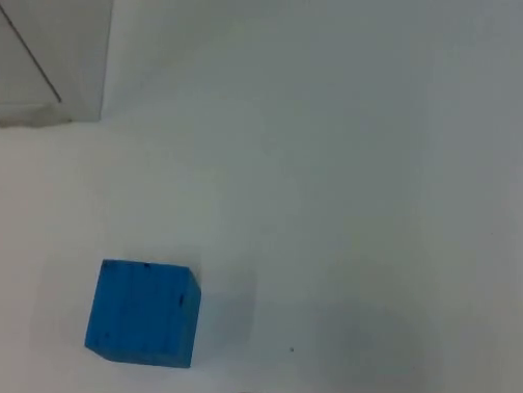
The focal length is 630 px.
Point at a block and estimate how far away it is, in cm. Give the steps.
Position in the image: (143, 313)
Edge pixels: (136, 363), (150, 263)
Apparent size = sqrt((150 - 136)^2 + (363 - 263)^2) = 101 px
True size ≈ 6.0 cm
Distance from the camera = focal length * true size / apparent size = 630 * 6.0 / 101 = 37.4 cm
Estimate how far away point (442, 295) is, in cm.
39.8
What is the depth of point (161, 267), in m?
0.356
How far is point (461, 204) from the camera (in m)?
0.418
